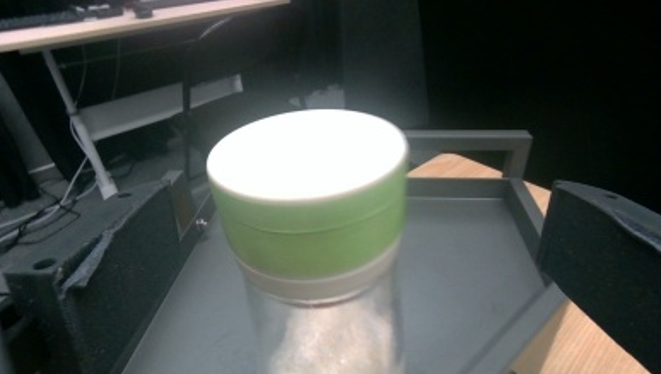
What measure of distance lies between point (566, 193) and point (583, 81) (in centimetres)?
91.0

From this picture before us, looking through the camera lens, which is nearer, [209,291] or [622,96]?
[209,291]

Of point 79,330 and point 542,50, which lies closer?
point 79,330

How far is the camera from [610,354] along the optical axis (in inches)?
10.10

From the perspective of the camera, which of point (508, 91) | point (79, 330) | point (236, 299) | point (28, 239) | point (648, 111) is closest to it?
point (79, 330)

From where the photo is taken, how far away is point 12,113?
5.755 feet

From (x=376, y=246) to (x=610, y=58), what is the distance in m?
0.883

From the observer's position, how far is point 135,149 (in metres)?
2.040

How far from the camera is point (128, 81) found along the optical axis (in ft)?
6.007

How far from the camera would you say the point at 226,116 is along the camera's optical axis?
153.4 cm

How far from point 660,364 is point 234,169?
0.339 feet

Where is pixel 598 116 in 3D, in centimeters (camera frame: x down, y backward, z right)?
(-15.1, -80.0, 57.9)

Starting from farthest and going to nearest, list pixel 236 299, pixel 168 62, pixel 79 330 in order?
pixel 168 62 > pixel 236 299 > pixel 79 330

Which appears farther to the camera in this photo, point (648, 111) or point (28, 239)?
point (28, 239)

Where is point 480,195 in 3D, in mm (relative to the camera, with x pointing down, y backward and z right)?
(8, -332, 134)

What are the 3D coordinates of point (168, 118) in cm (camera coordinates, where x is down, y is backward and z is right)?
(-35.0, -189.6, -83.3)

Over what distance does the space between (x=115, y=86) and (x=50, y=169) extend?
57.1 centimetres

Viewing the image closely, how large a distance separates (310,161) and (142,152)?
7.254 feet

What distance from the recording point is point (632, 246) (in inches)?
2.71

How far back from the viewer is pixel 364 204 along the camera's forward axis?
101 millimetres

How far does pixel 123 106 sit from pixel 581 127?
5.981 ft

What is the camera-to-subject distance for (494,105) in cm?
106.7

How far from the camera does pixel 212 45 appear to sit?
1.495m
